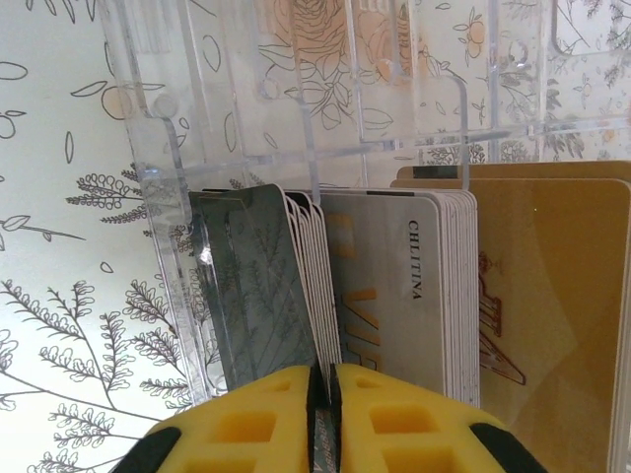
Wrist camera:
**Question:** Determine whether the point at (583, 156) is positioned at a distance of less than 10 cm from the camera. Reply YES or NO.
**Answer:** NO

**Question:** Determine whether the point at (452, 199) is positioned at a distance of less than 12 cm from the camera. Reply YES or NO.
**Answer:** YES

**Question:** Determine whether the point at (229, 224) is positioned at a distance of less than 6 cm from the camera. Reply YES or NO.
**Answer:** NO

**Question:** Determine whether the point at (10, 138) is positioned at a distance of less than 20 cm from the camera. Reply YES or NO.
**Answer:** YES

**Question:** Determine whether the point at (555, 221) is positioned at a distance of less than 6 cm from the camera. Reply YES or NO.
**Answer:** NO

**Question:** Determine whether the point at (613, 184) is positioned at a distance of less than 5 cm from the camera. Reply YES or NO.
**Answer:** NO

